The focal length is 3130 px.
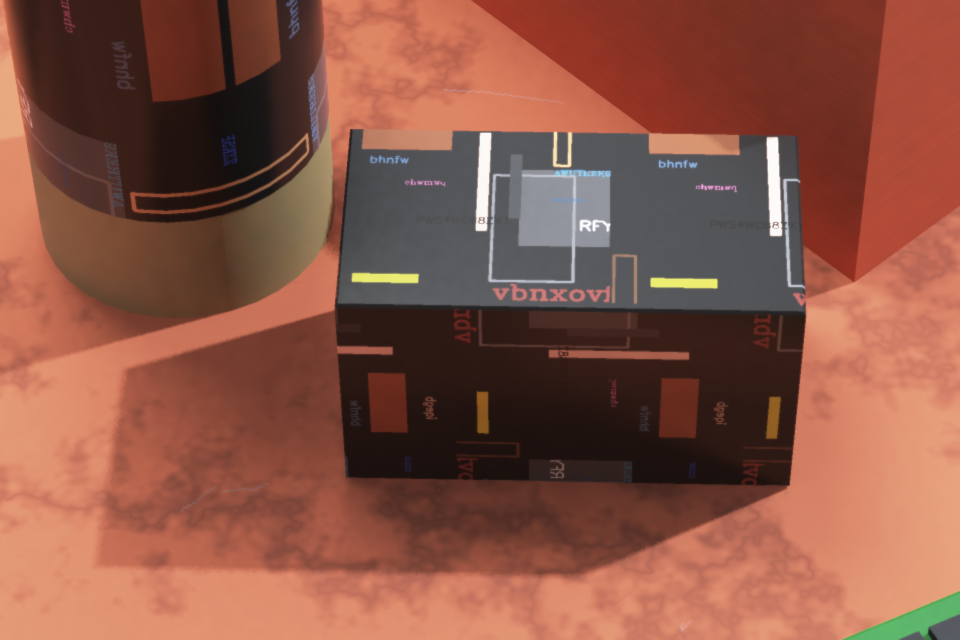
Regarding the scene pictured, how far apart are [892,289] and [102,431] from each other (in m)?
0.232

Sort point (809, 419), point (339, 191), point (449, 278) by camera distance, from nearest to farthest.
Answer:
point (449, 278)
point (809, 419)
point (339, 191)

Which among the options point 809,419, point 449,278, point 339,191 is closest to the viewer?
point 449,278

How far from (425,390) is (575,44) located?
16.8 centimetres

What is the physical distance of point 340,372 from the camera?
83.2 cm

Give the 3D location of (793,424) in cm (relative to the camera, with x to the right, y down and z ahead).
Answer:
(8.4, 2.8, 84.2)

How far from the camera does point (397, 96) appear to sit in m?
0.967

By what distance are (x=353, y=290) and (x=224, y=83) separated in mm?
72

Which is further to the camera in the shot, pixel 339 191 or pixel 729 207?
pixel 339 191

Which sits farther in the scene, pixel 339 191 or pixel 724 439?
pixel 339 191

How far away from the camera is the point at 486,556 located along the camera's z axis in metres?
0.847

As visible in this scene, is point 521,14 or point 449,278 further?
point 521,14

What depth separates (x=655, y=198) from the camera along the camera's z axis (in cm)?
83.7

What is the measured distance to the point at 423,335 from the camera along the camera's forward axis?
0.820 meters

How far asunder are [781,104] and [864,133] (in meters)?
0.033

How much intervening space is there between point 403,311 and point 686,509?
0.103m

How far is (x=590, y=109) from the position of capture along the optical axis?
0.962 meters

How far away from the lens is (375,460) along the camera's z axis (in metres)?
0.859

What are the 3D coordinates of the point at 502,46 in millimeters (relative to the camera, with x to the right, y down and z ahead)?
(7, -86, 982)

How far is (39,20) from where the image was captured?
0.834 m

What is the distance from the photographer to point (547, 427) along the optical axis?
84.6 cm

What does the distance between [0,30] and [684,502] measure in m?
0.283

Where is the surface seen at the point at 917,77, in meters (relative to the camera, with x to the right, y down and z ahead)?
(0.121, -0.067, 0.868)
